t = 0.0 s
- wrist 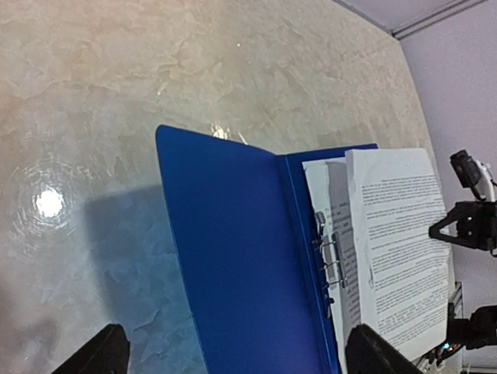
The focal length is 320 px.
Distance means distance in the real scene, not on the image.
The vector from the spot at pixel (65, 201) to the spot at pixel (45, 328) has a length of 96 millimetres.
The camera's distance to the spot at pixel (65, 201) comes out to 213 millimetres.
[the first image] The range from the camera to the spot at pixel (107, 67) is 250 millimetres.
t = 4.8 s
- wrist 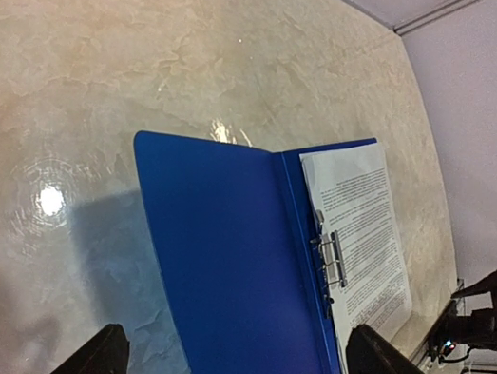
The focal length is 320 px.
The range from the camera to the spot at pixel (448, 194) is 770 millimetres.
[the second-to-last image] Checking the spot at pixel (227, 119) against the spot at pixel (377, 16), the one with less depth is the spot at pixel (227, 119).
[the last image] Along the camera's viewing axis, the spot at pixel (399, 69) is 683 millimetres out.
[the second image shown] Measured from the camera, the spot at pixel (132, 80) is 259 millimetres away.
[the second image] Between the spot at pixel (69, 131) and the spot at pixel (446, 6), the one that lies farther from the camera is the spot at pixel (446, 6).
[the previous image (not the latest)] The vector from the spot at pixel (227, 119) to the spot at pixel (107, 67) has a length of 132 millimetres.
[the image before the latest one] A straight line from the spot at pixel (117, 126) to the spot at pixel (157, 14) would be 136 millimetres long.
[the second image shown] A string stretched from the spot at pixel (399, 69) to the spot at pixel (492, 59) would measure 279 millimetres.
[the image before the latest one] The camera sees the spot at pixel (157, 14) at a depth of 293 millimetres.
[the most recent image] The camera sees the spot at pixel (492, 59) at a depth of 623 millimetres.
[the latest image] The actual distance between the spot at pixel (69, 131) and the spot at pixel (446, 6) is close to 927 millimetres.
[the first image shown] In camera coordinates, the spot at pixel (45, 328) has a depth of 184 millimetres.
